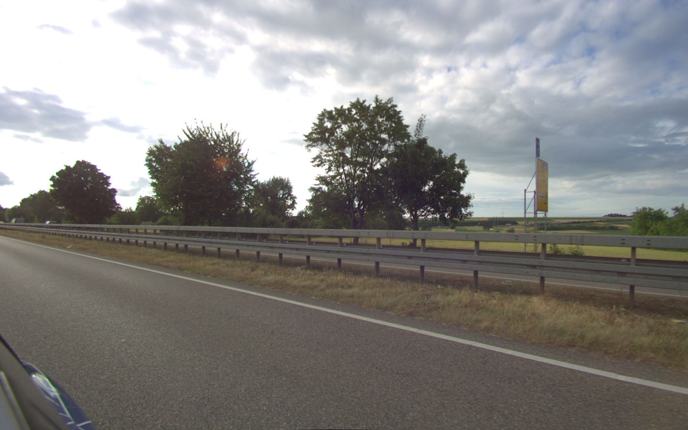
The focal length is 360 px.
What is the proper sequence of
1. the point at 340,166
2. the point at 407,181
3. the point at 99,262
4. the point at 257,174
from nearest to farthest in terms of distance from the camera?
the point at 99,262, the point at 407,181, the point at 340,166, the point at 257,174

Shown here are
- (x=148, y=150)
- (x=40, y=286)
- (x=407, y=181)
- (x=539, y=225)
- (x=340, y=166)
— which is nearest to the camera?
(x=40, y=286)

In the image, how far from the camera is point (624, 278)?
580 cm

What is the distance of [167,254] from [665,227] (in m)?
89.5

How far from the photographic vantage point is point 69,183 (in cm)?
7016

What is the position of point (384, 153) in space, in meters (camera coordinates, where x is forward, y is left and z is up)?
(25.20, -3.21, 4.10)

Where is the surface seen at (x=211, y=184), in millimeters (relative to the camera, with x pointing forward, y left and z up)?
(35947, 12732, 2840)

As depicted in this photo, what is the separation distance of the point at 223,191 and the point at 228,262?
25.0 m

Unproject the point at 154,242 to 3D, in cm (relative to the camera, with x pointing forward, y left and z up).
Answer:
(1931, 992, -152)

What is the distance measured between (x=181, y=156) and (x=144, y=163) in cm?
769

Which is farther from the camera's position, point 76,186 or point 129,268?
point 76,186

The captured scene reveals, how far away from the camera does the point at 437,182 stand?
823 inches

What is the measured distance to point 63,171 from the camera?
236 feet

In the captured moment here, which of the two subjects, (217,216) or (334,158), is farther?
(217,216)

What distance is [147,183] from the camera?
42.2 metres

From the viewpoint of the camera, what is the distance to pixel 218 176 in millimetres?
36377

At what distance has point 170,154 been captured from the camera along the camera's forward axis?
42.1 meters

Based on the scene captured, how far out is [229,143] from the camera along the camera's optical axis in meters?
40.6

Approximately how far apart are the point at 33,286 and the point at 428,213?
2114 cm

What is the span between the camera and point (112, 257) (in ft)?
45.6

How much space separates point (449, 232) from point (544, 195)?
12.6 m

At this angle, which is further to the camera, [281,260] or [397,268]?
[281,260]

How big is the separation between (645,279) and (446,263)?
3287 mm
